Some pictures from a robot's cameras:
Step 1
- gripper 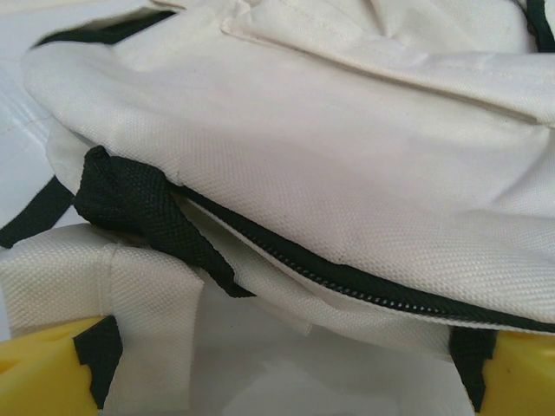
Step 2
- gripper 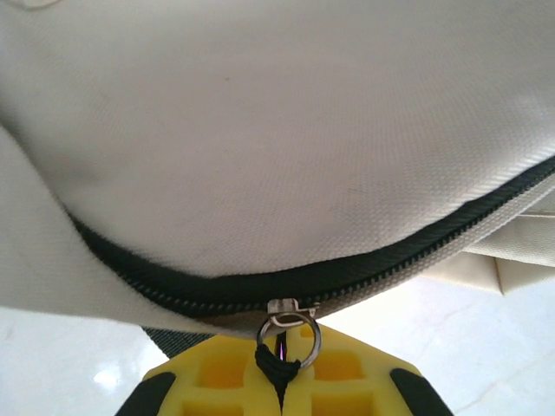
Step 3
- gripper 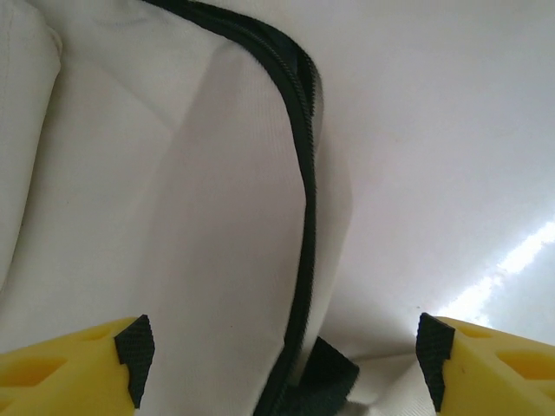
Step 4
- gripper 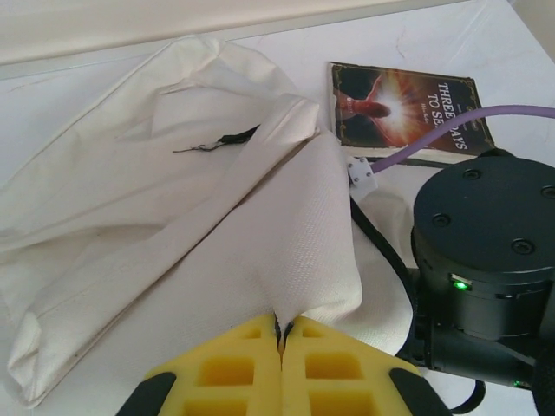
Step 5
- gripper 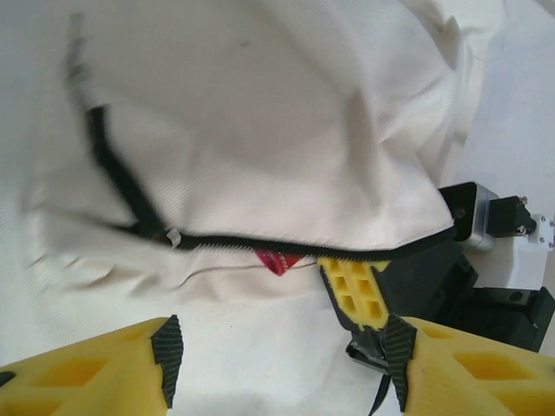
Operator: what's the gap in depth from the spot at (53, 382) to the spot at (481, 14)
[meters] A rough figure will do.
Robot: 0.32
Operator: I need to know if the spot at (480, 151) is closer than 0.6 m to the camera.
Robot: yes
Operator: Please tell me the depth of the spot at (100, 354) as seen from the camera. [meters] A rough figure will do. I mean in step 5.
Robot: 0.07
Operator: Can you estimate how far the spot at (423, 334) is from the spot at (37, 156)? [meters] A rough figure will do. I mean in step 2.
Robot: 0.22
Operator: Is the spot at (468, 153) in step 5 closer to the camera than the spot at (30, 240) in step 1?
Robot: no
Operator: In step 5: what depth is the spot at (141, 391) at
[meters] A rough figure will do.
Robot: 0.07
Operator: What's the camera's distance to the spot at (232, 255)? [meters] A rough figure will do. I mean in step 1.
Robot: 0.10
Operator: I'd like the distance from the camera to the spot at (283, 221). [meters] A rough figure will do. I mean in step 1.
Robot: 0.09
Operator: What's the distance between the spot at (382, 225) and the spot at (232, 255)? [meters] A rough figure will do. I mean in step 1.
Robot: 0.04
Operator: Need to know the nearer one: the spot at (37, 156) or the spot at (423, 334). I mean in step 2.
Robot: spot at (37, 156)
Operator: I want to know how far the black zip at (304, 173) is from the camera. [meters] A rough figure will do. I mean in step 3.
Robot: 0.15
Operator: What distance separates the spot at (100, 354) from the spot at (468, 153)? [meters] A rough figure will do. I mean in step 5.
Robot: 0.43
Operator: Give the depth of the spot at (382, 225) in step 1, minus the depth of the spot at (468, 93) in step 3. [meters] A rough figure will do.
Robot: -0.06
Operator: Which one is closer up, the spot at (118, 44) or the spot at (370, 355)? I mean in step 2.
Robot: spot at (370, 355)
